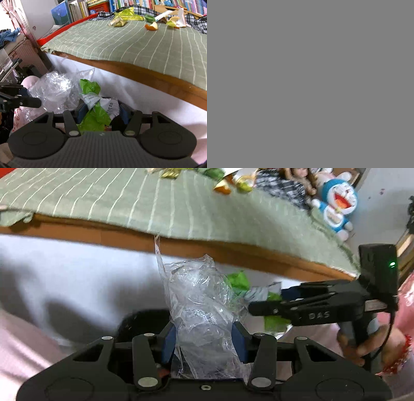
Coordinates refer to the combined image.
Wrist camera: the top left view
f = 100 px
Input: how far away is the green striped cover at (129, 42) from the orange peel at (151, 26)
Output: around 139 millimetres
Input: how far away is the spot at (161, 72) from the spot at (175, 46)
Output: around 112 millimetres
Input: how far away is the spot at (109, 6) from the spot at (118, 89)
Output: around 709 millimetres
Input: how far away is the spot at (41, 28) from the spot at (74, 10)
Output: around 324 millimetres
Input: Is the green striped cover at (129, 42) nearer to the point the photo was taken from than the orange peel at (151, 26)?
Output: yes
